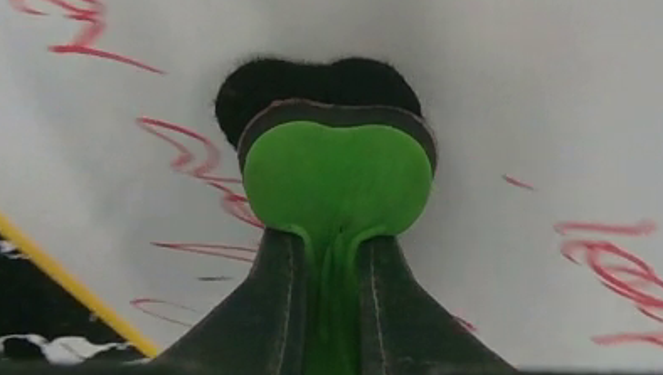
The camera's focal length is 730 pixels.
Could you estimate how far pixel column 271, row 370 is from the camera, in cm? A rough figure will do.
8
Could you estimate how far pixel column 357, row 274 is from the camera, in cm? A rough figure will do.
12
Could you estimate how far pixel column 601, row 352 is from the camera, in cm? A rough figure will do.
21
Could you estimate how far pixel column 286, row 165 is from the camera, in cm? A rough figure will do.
12
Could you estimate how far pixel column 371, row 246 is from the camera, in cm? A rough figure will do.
12
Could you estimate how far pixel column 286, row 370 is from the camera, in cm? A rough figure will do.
8
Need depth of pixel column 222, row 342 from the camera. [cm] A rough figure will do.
9
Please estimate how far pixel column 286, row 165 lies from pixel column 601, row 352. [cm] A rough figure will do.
13
